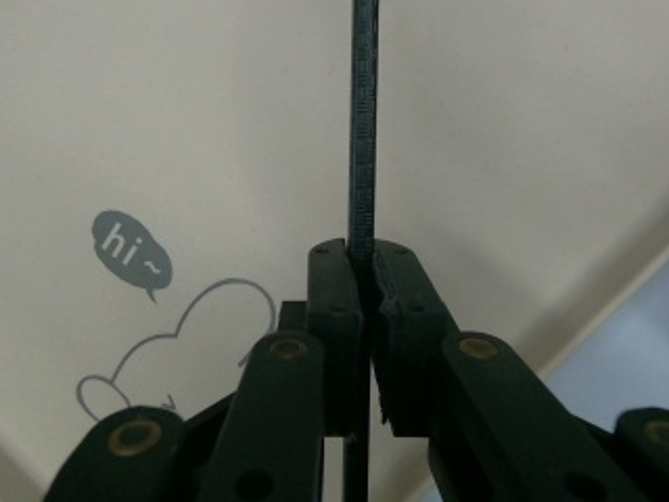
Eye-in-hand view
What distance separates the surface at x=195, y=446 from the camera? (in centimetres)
6.1 centimetres.
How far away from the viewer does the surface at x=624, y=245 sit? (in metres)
0.128 metres.
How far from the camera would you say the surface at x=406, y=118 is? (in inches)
5.3 inches.
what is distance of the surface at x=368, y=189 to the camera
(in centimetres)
9.1 centimetres.
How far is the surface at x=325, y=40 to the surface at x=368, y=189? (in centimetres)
6.8 centimetres.
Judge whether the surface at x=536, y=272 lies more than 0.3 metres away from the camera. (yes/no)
No.
